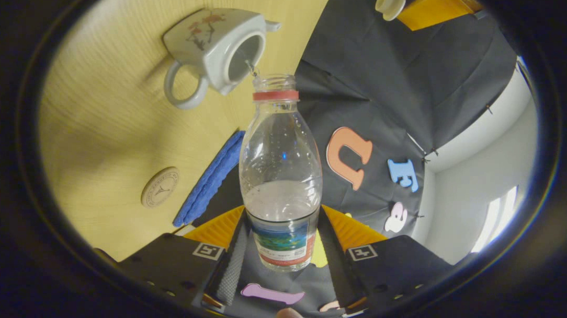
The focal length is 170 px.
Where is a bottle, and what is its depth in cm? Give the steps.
Location: (279, 159)
Edge pixels: (239, 176), (321, 169)
Span in the image = √((321 - 239)² + (176 - 169)²) = 82 px
Physical span ≈ 5.3 cm
Distance from the camera = focal length · physical span / span in the image = 170 · 5.3 / 82 = 11.0 cm
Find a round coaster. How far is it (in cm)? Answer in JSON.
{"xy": [158, 189], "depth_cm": 21.8}
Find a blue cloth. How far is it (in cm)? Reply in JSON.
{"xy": [212, 175], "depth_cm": 38.5}
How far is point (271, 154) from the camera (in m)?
0.10
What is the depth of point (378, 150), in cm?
87.2
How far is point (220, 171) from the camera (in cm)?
39.7
